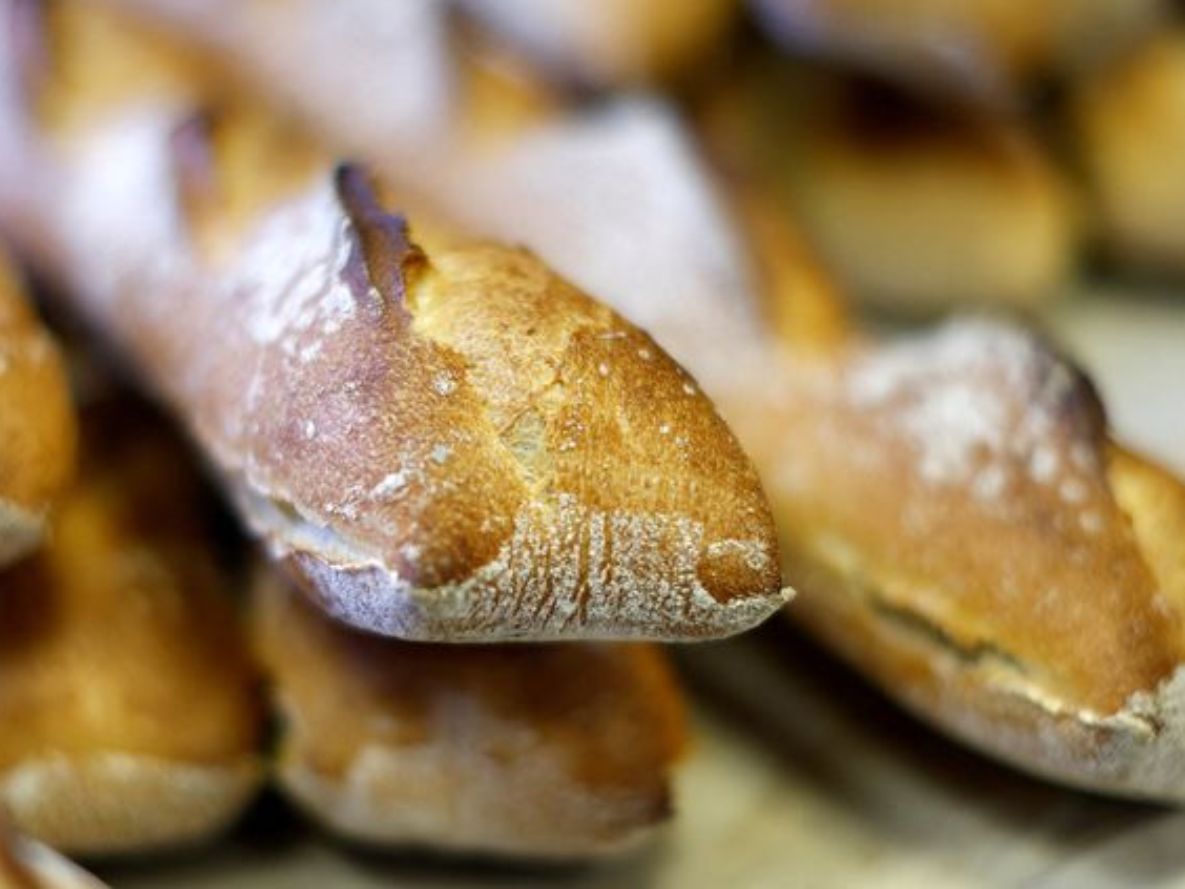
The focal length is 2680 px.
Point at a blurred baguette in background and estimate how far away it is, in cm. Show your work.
Location: (87, 663)
Endpoints: (28, 831), (162, 427)
Size in pixels = √((162 − 28)² + (831 − 427)²) = 426 px
True size ≈ 6.5 cm
Distance = focal length × true size / size in pixels = 2680 × 6.5 / 426 = 40.9 cm
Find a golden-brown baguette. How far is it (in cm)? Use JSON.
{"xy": [1013, 562], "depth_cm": 39.8}
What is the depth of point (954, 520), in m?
0.405
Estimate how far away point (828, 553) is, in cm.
41.9
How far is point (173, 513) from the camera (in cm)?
44.2
